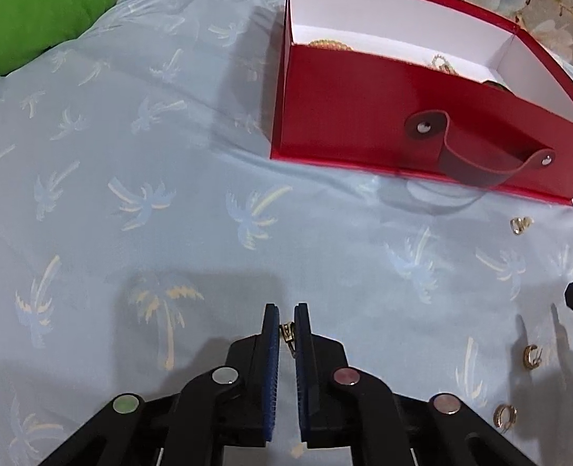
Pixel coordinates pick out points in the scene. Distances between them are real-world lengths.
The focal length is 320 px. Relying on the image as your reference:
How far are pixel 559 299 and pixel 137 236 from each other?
0.317 meters

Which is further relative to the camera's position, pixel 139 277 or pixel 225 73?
pixel 225 73

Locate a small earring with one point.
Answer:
(287, 333)

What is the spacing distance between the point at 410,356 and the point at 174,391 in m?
0.128

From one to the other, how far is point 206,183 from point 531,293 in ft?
0.830

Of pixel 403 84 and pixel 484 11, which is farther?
pixel 484 11

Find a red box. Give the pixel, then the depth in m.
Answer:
(392, 118), 0.195 m

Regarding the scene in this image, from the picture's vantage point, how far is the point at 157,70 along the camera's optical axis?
281 millimetres

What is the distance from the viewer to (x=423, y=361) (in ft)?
0.532

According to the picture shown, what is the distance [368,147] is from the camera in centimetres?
21.9

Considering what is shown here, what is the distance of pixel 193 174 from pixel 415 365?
0.187 m

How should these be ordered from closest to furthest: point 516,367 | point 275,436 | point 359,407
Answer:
point 359,407, point 275,436, point 516,367

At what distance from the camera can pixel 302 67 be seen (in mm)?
167

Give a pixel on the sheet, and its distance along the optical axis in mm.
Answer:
(102, 213), 192 mm

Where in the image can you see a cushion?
(12, 2)

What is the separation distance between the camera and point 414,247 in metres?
0.202

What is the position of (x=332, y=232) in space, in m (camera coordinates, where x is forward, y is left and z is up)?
(0.202, -0.029, 0.000)

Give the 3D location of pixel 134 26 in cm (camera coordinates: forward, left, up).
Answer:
(32.7, 19.9, 26.9)

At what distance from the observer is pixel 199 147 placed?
230mm

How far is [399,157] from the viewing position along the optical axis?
22.5cm

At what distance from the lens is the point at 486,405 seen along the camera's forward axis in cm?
14.8
